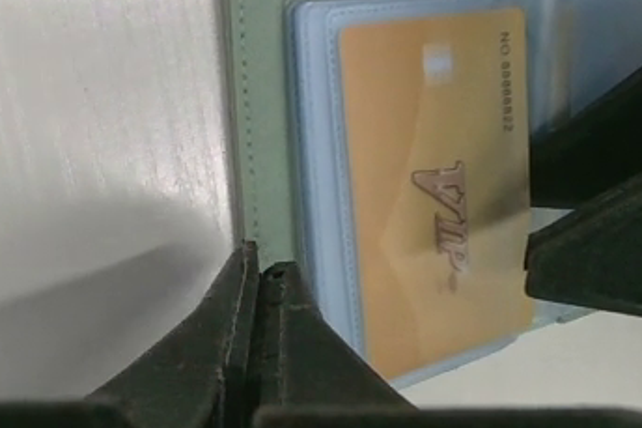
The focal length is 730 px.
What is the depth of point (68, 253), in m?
0.148
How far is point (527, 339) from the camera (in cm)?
22.1
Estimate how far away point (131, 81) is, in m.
0.149
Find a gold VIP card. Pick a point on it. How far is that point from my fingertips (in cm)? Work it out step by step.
Where the fingertips would meet: pixel (273, 279), depth ≈ 14.9 cm
Gold VIP card: pixel (435, 94), depth ≈ 17.3 cm
Forward = object depth - fingertip depth = 17.3 - 14.9 = 2.4 cm
Right of the fingertips ≈ 3.7 cm
Down from the fingertips ≈ -4.1 cm
Distance = √(forward² + right² + down²) = √(2.4² + 3.7² + (-4.1)²) = 6.0 cm
